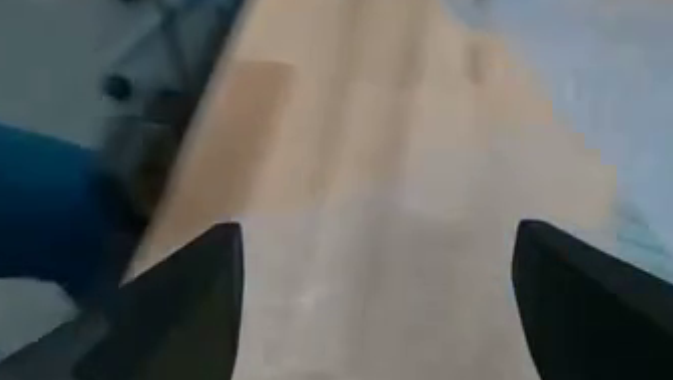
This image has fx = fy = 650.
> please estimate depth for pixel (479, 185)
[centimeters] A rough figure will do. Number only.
40
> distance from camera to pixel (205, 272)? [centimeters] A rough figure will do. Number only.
8
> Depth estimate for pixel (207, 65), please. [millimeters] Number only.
470
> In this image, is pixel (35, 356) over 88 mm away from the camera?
no
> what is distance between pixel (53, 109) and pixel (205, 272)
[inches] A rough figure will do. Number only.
65
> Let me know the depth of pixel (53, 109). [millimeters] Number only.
1574
